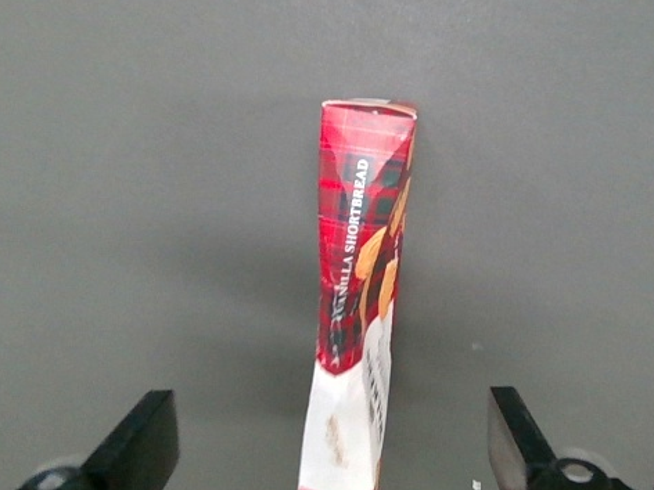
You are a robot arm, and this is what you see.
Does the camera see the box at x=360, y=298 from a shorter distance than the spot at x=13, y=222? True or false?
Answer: true
